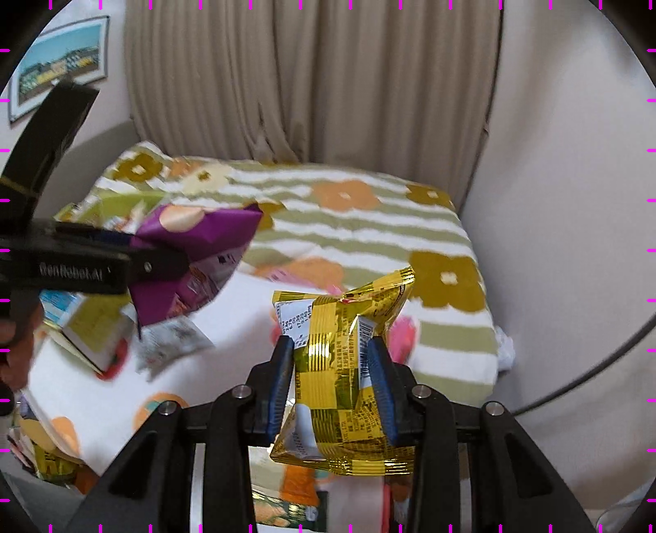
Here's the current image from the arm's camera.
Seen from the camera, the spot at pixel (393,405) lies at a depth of 7.5 cm.
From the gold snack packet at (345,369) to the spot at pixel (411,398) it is 4.2 cm.
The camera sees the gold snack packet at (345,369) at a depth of 11.3 cm.
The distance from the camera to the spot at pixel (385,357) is 10.3 cm.
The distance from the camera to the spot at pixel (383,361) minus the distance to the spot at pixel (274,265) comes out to -59.1 cm.
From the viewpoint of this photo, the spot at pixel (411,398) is 7.6 cm away.
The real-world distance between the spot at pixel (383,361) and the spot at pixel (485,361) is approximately 53.6 cm.
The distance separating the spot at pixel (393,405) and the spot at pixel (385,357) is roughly 2.9 cm.
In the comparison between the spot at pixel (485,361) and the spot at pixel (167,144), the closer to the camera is the spot at pixel (485,361).
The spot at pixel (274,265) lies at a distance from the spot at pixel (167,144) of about 135.8 cm.
